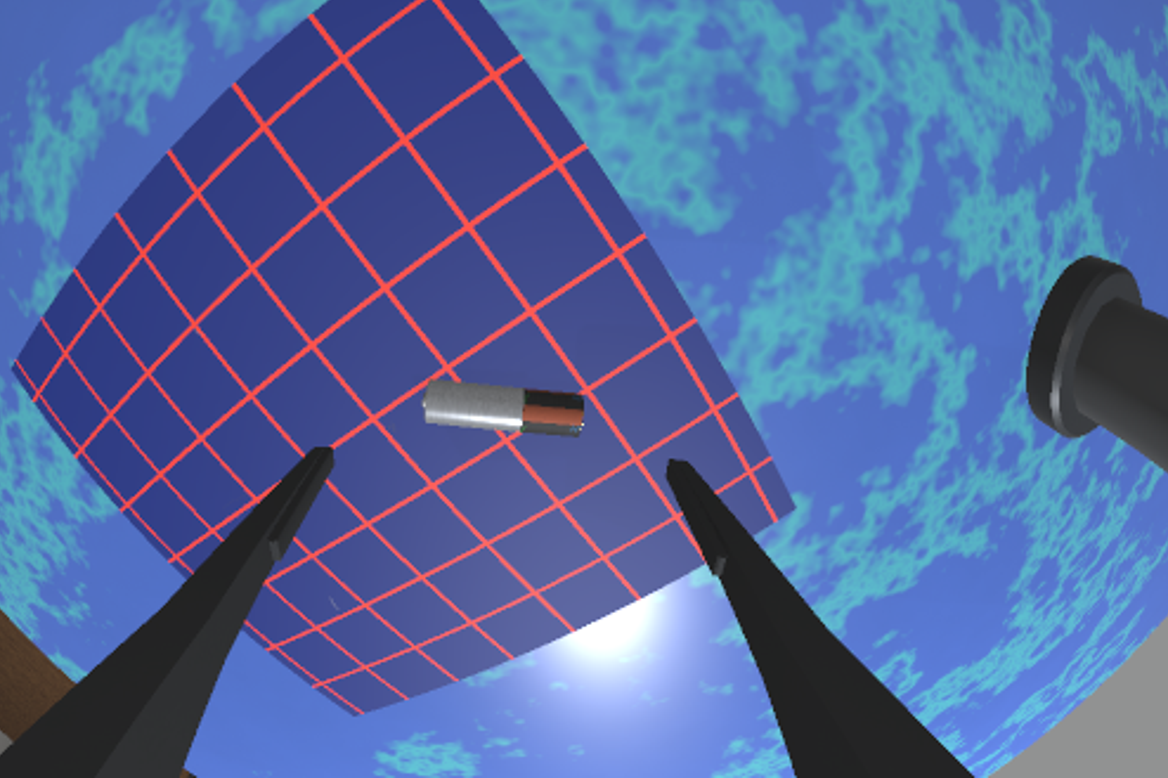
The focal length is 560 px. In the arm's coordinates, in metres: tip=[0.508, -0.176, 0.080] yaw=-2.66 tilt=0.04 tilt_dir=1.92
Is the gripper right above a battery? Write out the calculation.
Battery: pixel (504, 407)
Where the gripper would land: (504, 366)
Error right in the image ≈ 0.000 m
Error up in the image ≈ -0.008 m
Image right, in the arm's axes = (cos(yaw), sin(yaw)) = (cos(-2.66), sin(-2.66)) = (-0.886, -0.463)
Image up, in the arm's axes = (-sin(yaw), cos(yaw)) = (0.463, -0.886)
Move = error right × image right + error up × image up = 0.000 × (-0.886, -0.463) + (-0.008) × (0.463, -0.886) = (-0.004, 0.007) m
Target = tip + move = (0.508, -0.176) + (-0.004, 0.007) = (0.504, -0.169) m
Distance to move = √((-0.004)² + 0.007²) = 0.008 m
Lined up (within 0.02 m)? 0.008 < 0.02, so yes
